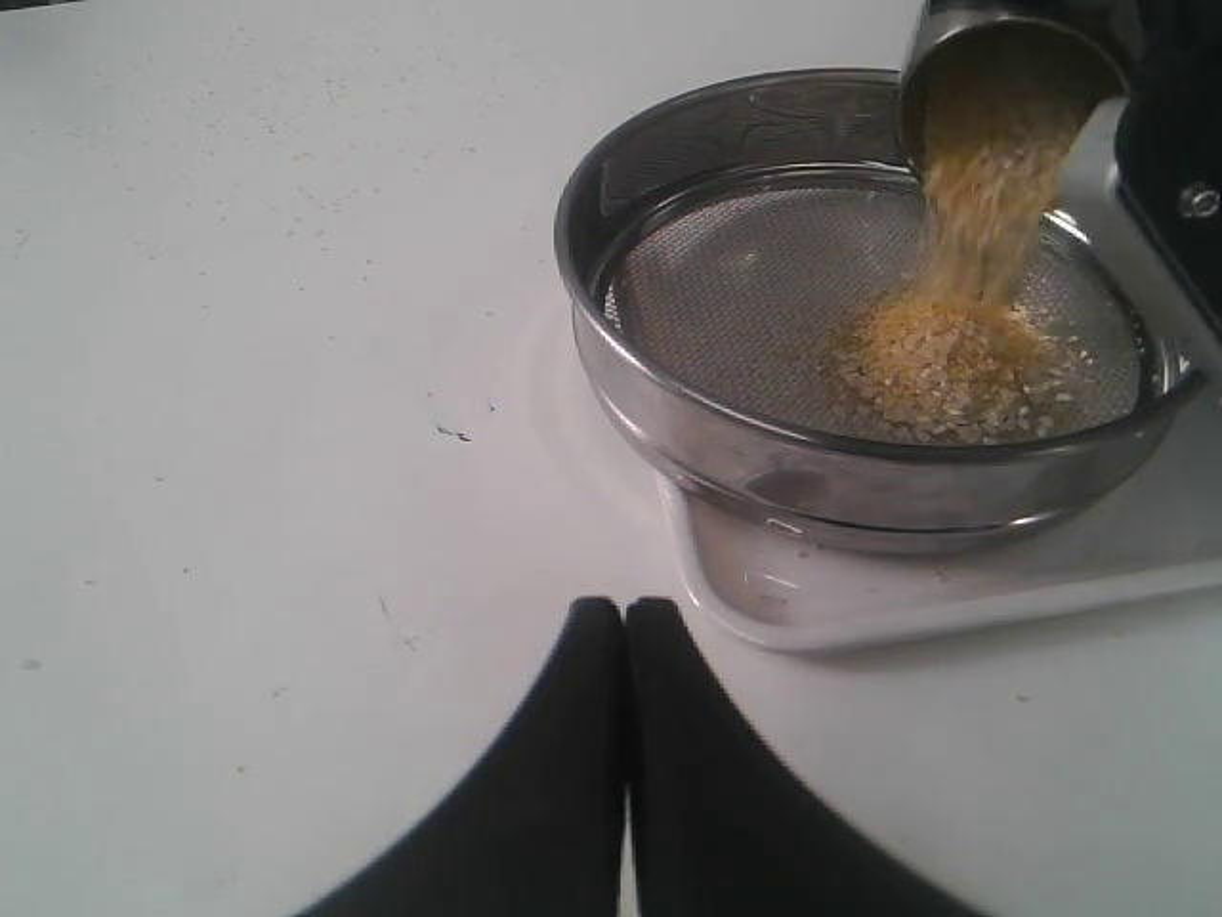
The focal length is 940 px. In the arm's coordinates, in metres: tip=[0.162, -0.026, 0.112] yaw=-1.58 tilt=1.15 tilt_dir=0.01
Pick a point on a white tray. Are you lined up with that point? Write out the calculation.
White tray: at (955, 591)
Where the gripper would land, going straight down: below the image
Gap right in the image ≈ 0.092 m
Gap up in the image ≈ 0.093 m
Image right, in the arm's axes = (cos(yaw), sin(yaw)) = (cos(-1.58), sin(-1.58)) = (-0.009, -1.000)
Image up, in the arm's axes = (-sin(yaw), cos(yaw)) = (1.000, -0.009)
Move = gap right × image right + gap up × image up = 0.092 × (-0.009, -1.000) + 0.093 × (1.000, -0.009) = (0.092, -0.093) m
Target = tip + move = (0.162, -0.026) + (0.092, -0.093) = (0.254, -0.119) m
Distance to move = √(0.092² + (-0.093)²) = 0.131 m
Lined up (within 0.02 m)? 0.131 ≥ 0.02, so no
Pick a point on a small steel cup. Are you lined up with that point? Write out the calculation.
Small steel cup: at (993, 58)
Where the gripper would land, going straight down: below the image
Gap right in the image ≈ 0.100 m
Gap up in the image ≈ 0.186 m
Image right, in the arm's axes = (cos(yaw), sin(yaw)) = (cos(-1.58), sin(-1.58)) = (-0.009, -1.000)
Image up, in the arm's axes = (-sin(yaw), cos(yaw)) = (1.000, -0.009)
Move = gap right × image right + gap up × image up = 0.100 × (-0.009, -1.000) + 0.186 × (1.000, -0.009) = (0.185, -0.102) m
Target = tip + move = (0.162, -0.026) + (0.185, -0.102) = (0.347, -0.128) m
Distance to move = √(0.185² + (-0.102)²) = 0.211 m
Lined up (within 0.02 m)? 0.211 ≥ 0.02, so no
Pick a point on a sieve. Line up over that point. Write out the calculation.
Sieve: at (764, 447)
Where the gripper would land, going straight down: below the image
Gap right in the image ≈ 0.037 m
Gap up in the image ≈ 0.108 m
Image right, in the arm's axes = (cos(yaw), sin(yaw)) = (cos(-1.58), sin(-1.58)) = (-0.009, -1.000)
Image up, in the arm's axes = (-sin(yaw), cos(yaw)) = (1.000, -0.009)
Move = gap right × image right + gap up × image up = 0.037 × (-0.009, -1.000) + 0.108 × (1.000, -0.009) = (0.108, -0.038) m
Target = tip + move = (0.162, -0.026) + (0.108, -0.038) = (0.270, -0.064) m
Distance to move = √(0.108² + (-0.038)²) = 0.114 m
Already lined up (within 0.02 m)? 0.114 ≥ 0.02, so no
